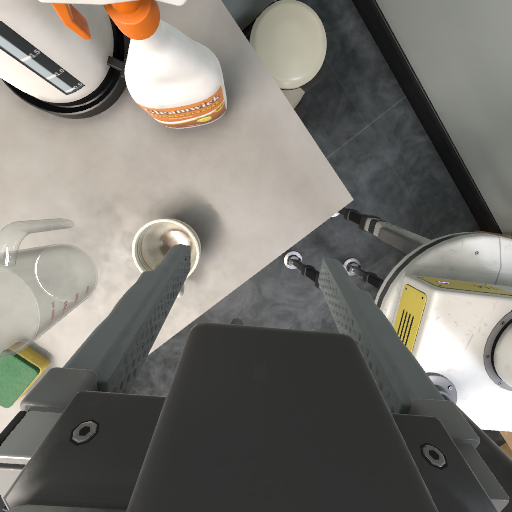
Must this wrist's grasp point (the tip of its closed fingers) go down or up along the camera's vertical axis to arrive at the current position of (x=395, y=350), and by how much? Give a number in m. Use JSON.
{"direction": "down", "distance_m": 0.028}

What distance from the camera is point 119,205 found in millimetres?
421

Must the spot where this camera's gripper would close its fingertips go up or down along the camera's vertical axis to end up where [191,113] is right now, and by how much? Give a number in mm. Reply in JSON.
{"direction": "up", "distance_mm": 181}

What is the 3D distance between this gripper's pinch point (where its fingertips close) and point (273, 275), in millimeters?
1248

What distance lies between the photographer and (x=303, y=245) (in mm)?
1382

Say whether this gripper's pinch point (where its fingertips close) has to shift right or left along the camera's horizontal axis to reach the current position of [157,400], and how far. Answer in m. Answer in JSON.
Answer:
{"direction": "left", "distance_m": 0.021}

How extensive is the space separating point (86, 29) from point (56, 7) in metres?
0.03

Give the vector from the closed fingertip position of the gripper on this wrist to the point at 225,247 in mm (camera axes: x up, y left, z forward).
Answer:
(19, 50, 275)

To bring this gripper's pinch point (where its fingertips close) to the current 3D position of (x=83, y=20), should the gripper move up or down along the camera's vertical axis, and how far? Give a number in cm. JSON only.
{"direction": "up", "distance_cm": 17.3}

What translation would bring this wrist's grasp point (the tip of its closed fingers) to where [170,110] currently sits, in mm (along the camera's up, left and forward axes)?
(173, 99, 143)

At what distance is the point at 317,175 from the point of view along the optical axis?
1.394 feet

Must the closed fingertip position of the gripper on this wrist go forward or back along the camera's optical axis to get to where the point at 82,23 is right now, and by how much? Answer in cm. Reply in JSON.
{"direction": "forward", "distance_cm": 2.2}

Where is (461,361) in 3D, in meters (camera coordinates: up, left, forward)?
(-0.154, -0.300, 0.393)

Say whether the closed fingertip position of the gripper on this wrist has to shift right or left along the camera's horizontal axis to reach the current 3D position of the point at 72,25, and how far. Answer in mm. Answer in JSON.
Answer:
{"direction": "left", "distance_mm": 125}

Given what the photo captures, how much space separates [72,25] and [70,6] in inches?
0.40

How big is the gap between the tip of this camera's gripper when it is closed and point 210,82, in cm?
22.7

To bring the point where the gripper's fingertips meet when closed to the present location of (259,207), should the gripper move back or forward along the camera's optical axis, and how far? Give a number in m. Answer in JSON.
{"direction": "forward", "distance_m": 0.263}

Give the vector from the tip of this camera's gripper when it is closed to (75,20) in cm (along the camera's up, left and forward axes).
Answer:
(16.4, 12.2, 1.4)

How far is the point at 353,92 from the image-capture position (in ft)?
4.05
